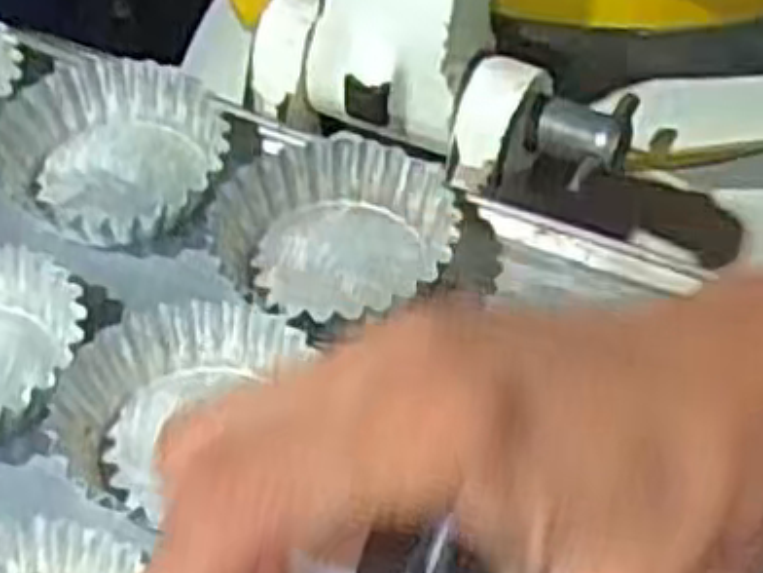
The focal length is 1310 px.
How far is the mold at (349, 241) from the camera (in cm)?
53.7
